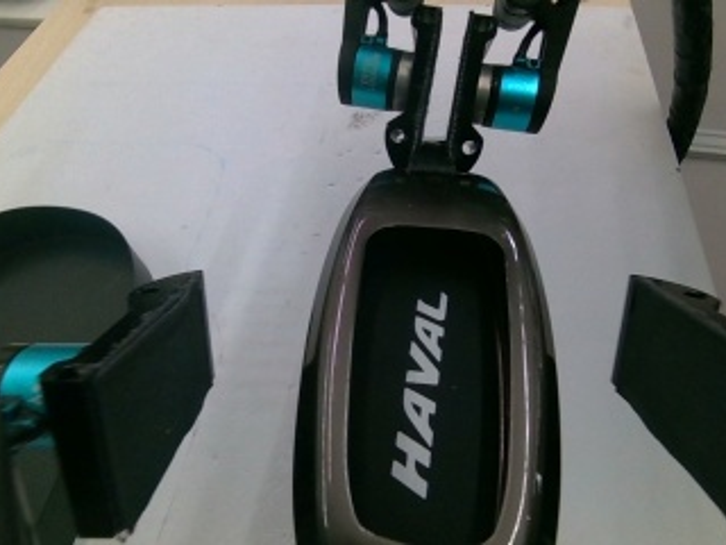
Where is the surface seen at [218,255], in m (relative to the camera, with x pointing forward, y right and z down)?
(0.305, -0.089, -0.010)

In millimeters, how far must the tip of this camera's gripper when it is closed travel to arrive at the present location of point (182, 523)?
178

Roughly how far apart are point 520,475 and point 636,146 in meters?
0.320

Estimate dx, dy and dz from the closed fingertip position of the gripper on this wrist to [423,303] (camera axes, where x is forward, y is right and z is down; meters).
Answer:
(-0.016, 0.002, -0.001)

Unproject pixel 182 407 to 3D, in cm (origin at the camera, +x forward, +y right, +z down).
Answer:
(8.3, -3.1, 2.3)

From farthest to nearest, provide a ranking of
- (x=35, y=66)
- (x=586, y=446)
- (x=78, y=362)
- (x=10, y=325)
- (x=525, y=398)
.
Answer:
1. (x=35, y=66)
2. (x=10, y=325)
3. (x=586, y=446)
4. (x=525, y=398)
5. (x=78, y=362)

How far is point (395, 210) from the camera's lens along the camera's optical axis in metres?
0.103

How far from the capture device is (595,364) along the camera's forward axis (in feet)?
0.814

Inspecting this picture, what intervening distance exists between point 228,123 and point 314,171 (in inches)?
3.50

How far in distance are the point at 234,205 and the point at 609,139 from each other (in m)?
0.256

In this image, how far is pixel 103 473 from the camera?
0.062 meters

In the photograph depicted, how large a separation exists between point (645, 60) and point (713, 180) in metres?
1.093

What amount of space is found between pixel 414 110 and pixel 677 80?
24.6 cm

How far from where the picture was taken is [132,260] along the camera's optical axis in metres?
0.275

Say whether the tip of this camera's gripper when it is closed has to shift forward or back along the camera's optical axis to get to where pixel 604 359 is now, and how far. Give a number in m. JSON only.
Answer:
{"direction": "forward", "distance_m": 0.136}

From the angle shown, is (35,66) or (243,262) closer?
(243,262)

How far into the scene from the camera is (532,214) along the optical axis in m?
0.303

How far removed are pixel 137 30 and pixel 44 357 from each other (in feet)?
1.586

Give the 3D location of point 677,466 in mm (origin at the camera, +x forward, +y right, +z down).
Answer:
(220, 141, 87)

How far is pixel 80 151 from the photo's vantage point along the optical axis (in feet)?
1.212

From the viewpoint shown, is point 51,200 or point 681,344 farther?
point 51,200

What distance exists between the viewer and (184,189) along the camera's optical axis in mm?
339

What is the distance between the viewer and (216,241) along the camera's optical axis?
0.311 metres

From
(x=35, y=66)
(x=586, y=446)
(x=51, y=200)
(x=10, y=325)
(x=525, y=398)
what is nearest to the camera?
(x=525, y=398)

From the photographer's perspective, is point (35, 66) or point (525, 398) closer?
point (525, 398)

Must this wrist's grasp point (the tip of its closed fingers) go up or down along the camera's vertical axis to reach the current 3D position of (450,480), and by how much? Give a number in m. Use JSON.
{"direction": "down", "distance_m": 0.025}

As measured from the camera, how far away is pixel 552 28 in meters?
0.114
